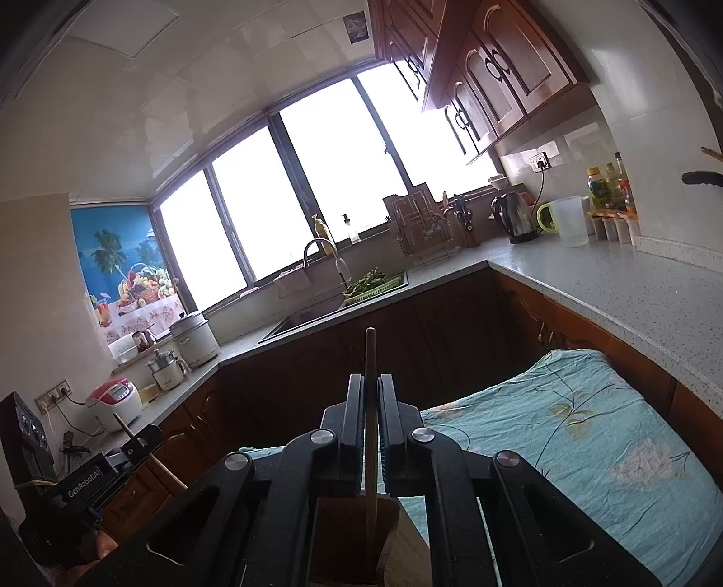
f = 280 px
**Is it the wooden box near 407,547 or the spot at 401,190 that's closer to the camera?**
The wooden box near 407,547.

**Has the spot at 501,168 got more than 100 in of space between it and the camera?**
No.

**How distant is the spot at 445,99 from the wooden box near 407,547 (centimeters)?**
Approximately 164.4 cm.

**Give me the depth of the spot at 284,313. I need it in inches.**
Approximately 65.7 in.

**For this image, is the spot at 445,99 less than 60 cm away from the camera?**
No.

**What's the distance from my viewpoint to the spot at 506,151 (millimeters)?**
Approximately 1265 mm.

